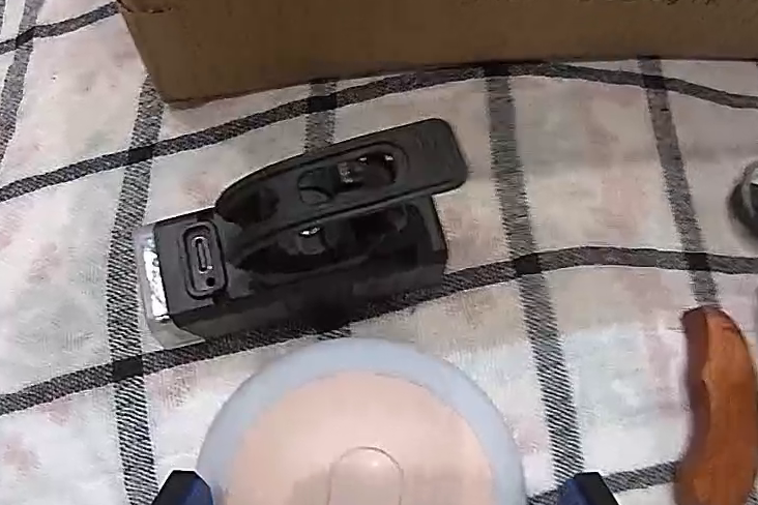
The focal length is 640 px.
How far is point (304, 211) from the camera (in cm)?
11.6
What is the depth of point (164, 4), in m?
0.12
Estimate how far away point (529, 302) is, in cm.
16.2
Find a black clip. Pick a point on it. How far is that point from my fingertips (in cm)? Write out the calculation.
Where the fingertips would meet: at (383, 487), depth ≈ 13.1 cm
Black clip: at (325, 232), depth ≈ 12.9 cm
Ahead = object depth - fingertip depth = 12.9 - 13.1 = -0.2 cm
Right of the fingertips ≈ -1.2 cm
Down from the fingertips ≈ -5.3 cm
Straight-line distance = sqrt(ahead^2 + right^2 + down^2) = sqrt((-0.2)^2 + (-1.2)^2 + (-5.3)^2) = 5.4 cm
